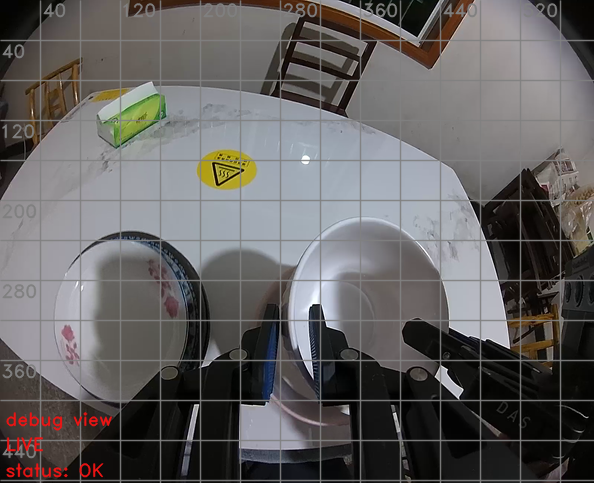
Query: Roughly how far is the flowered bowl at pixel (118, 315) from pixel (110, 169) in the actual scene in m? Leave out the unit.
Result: 0.264
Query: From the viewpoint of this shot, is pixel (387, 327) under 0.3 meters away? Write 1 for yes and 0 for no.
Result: 1
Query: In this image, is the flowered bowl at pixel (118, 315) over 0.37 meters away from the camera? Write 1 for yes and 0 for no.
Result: 0
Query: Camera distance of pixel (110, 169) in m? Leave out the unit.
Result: 0.279
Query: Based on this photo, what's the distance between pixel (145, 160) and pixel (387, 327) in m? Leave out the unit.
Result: 0.422
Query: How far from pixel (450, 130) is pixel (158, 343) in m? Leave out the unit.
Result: 1.676
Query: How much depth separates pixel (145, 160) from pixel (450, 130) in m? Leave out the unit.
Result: 0.754
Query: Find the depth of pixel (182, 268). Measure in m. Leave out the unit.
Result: 0.225
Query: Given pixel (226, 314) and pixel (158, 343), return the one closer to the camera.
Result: pixel (158, 343)
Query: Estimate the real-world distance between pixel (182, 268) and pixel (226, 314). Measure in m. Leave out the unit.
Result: 0.071
